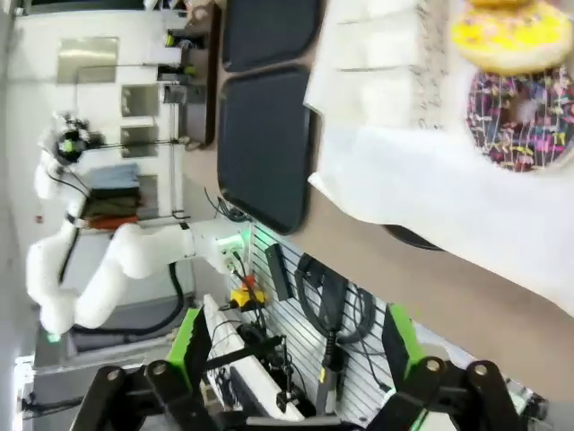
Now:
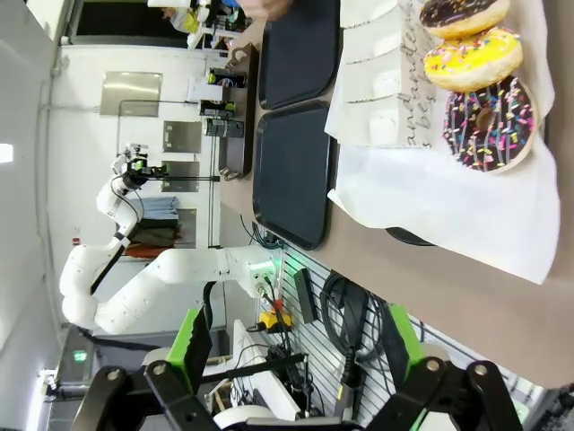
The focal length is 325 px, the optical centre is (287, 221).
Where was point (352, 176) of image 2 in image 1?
[339, 158]
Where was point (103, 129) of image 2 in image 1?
[60, 99]
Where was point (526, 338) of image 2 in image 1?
[543, 353]
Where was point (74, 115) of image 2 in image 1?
[30, 87]
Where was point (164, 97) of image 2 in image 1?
[121, 61]
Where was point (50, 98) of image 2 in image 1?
[6, 72]
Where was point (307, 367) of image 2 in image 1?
[285, 348]
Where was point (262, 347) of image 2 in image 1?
[235, 323]
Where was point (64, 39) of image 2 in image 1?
[18, 10]
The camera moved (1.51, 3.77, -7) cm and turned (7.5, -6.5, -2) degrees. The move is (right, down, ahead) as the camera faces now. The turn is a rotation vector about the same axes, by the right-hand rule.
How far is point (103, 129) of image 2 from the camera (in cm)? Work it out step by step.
In image 1: (60, 99)
Lens distortion: too large to triangulate
Depth ≈ 356.5 cm
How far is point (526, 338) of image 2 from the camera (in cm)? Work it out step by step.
In image 1: (543, 353)
Lens distortion: too large to triangulate
Depth ≈ 22.7 cm
